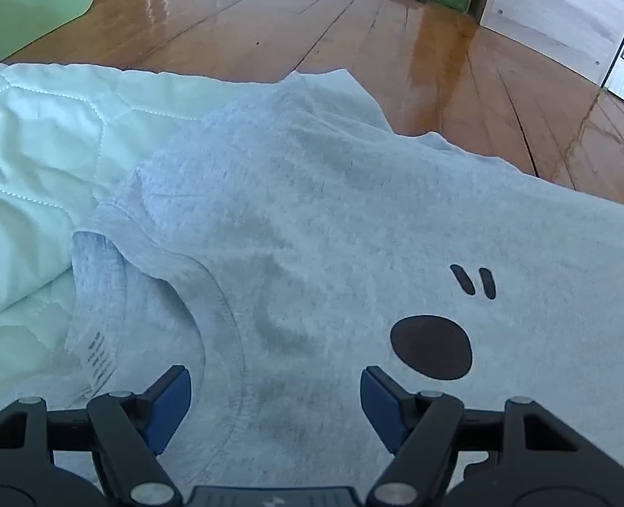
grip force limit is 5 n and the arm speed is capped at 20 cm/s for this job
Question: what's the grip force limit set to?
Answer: the grip force limit is 5 n.

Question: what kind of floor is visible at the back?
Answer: a shiny wooden floor

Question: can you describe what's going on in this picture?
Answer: a light grey t-shirt with a simple dark print is spread out in front of a black gripper with two blue-padded fingers. a pale green quilted cloth lies on the left, and there's a shiny wooden floor in the background.

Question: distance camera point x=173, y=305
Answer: 0.198 m

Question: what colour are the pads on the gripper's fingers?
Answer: the pads are dark blue.

